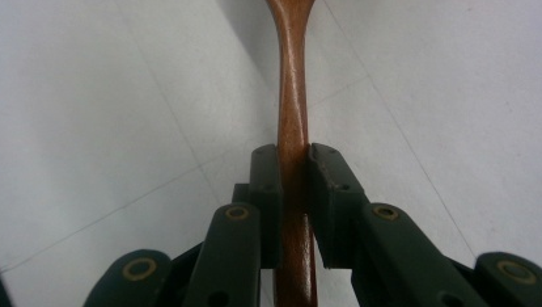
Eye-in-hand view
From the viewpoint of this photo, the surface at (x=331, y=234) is 7.6 cm away.
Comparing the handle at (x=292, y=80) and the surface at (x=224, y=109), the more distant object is the surface at (x=224, y=109).
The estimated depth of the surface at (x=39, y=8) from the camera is 14.2 cm.
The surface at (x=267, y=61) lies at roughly 13.9 cm from the camera.
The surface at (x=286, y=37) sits 10.2 cm from the camera.
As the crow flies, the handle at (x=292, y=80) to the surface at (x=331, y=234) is 5.4 cm.
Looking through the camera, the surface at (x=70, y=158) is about 13.8 cm away.
